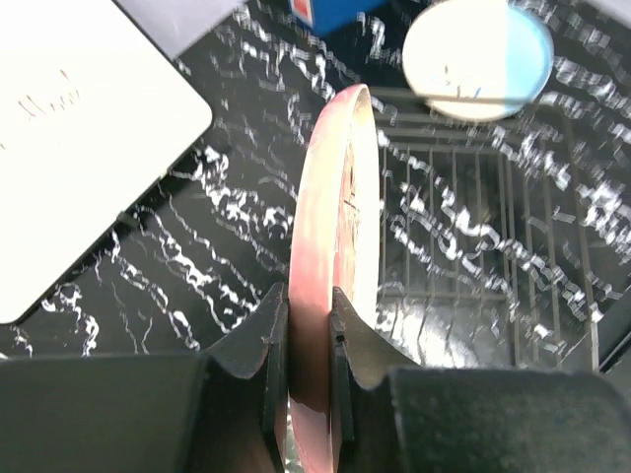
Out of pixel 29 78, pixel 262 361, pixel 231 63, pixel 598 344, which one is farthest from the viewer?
pixel 231 63

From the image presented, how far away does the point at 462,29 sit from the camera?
573 millimetres

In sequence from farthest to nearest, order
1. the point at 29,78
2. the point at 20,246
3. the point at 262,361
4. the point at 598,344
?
the point at 20,246 > the point at 598,344 > the point at 29,78 > the point at 262,361

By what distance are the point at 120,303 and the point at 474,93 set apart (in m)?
0.574

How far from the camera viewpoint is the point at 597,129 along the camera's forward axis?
51.9 cm

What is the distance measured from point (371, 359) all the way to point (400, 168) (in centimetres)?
48.2

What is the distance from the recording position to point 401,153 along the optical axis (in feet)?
1.762

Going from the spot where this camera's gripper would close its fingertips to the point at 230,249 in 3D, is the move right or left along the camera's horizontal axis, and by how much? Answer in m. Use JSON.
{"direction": "left", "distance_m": 0.116}

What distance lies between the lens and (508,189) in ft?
1.672

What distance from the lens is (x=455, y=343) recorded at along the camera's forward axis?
46.7 cm

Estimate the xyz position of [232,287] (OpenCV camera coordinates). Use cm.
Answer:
(-11.2, 6.3, 51.0)

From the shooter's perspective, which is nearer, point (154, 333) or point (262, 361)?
point (262, 361)

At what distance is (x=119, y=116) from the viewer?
0.475 meters

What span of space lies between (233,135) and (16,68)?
25.7 cm

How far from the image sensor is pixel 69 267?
52.4cm

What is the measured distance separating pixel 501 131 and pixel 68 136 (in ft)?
1.841

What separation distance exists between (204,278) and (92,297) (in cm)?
16.1

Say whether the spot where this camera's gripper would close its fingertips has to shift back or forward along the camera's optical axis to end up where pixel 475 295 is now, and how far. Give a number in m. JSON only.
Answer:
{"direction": "forward", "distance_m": 0.330}

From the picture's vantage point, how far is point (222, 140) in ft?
1.867

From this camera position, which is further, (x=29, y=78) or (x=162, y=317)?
(x=162, y=317)

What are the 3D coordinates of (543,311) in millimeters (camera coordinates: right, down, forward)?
(278, 88, 467)

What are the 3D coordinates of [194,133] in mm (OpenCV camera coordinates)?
(-168, -147, 527)

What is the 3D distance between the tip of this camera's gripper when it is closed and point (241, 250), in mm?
386

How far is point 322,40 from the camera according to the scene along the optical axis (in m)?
0.598

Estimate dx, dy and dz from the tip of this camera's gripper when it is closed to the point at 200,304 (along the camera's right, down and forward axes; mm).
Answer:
(-152, 67, 359)

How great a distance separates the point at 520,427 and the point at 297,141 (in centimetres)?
55.2
